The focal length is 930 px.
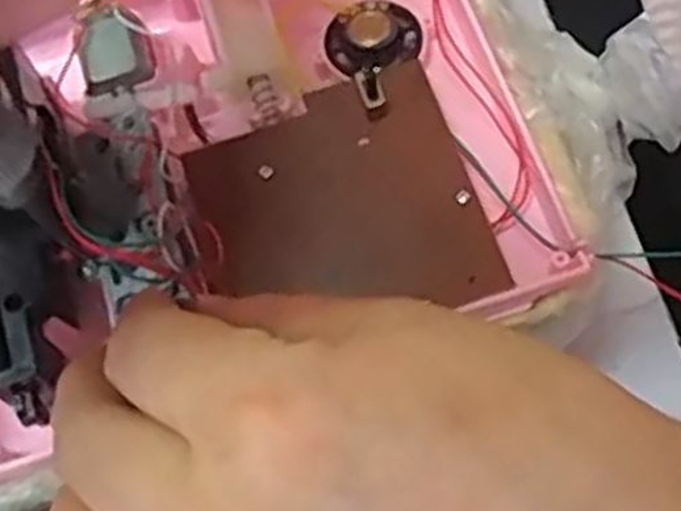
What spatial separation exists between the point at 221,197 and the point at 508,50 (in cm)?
9.1

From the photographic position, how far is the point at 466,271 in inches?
9.43

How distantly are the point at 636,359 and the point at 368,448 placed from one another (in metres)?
0.133

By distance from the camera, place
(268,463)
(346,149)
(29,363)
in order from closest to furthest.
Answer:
(268,463) < (29,363) < (346,149)

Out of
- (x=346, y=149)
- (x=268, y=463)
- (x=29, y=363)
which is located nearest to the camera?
(x=268, y=463)

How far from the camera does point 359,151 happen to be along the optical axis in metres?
0.257

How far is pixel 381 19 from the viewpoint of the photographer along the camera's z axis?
0.889 feet

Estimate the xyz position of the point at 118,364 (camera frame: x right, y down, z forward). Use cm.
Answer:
(-4.3, 2.1, 18.5)

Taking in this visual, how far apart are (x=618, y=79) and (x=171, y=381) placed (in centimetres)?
16.1

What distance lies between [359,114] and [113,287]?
8.1 cm

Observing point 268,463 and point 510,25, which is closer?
point 268,463

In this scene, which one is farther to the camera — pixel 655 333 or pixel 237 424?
pixel 655 333

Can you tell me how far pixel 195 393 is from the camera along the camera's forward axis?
0.168 meters

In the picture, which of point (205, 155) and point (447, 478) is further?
point (205, 155)

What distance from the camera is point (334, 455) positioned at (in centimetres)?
15.7

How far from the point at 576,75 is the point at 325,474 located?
0.527 ft

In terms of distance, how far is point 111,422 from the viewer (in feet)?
0.617

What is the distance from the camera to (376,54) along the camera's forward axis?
0.884 feet

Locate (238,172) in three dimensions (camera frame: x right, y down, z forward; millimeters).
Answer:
(-28, -22, 257)

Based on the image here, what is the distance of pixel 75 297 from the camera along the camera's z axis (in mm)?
249

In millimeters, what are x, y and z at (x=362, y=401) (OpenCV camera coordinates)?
(4, 25, 160)

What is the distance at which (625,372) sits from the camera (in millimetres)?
263

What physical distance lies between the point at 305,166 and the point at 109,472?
0.347 ft
